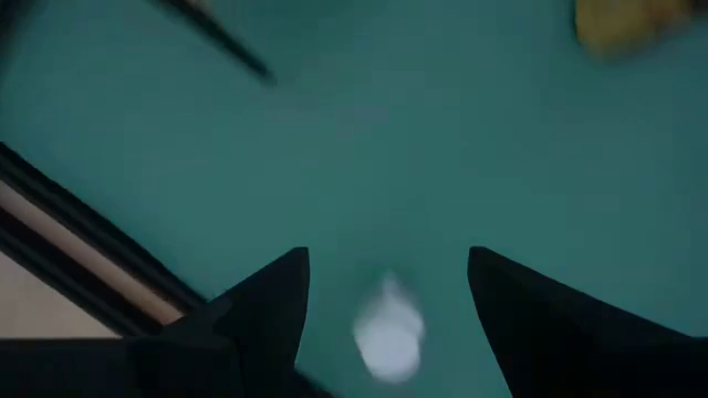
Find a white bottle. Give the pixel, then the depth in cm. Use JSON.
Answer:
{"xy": [386, 330], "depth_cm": 33.0}

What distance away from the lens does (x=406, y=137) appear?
30.6cm

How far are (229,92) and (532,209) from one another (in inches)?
11.06

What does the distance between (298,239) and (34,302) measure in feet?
0.86

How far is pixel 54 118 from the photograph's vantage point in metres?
0.31

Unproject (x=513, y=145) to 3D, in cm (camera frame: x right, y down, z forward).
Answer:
(13.4, -4.9, 30.4)

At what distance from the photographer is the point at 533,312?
0.07 meters

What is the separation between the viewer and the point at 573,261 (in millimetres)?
316

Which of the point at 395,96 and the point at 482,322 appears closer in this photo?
the point at 482,322

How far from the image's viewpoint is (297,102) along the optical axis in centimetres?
30.5

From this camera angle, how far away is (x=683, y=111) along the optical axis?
295mm

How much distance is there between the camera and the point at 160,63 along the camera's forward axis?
0.30 m

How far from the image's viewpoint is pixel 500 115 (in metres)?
0.30

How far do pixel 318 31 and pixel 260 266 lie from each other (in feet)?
0.69

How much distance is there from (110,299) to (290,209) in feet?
0.62

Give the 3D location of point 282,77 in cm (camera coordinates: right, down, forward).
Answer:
(-6.3, -10.5, 30.2)
